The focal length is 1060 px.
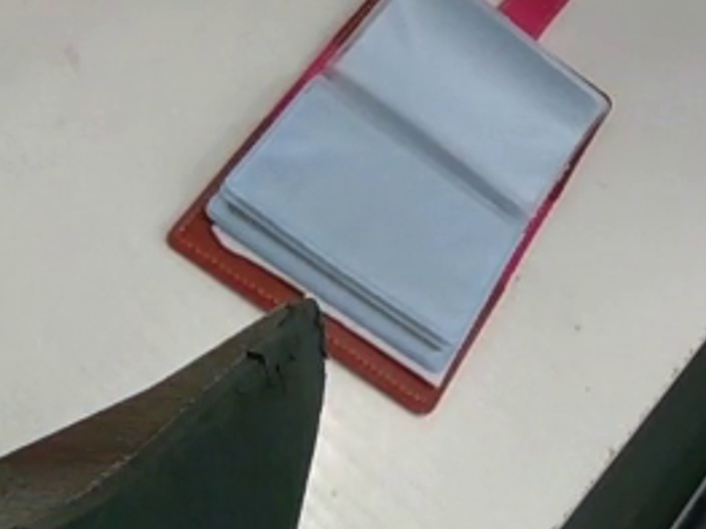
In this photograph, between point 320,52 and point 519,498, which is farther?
point 320,52

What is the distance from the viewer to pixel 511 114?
15.72 inches

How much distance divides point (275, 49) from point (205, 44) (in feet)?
0.08

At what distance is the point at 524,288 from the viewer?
383mm

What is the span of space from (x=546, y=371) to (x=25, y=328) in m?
0.17

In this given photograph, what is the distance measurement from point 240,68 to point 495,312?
124mm

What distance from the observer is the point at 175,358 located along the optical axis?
0.34 m

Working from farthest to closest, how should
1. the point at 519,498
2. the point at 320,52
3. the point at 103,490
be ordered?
the point at 320,52 → the point at 519,498 → the point at 103,490

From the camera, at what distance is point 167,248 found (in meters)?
0.35

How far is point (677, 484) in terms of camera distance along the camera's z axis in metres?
0.38

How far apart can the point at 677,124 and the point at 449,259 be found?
136 mm

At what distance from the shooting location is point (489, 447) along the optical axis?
35.7cm

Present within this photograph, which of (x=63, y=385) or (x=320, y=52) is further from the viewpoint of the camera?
(x=320, y=52)

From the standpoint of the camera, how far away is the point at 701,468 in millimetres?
380

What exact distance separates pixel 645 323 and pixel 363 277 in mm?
116

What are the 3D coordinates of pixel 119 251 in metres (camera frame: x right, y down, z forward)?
(-0.070, -0.005, 0.344)

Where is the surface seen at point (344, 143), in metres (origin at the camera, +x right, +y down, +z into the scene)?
(-0.002, -0.042, 0.369)

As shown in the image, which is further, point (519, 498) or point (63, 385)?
point (519, 498)

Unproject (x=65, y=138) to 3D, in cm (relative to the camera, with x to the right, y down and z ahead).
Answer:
(-8.9, -4.0, 35.3)

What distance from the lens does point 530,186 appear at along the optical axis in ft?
1.27

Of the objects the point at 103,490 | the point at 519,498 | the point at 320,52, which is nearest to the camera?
the point at 103,490

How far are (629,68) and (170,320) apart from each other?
0.22 metres

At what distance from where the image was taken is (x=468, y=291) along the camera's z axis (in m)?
0.36
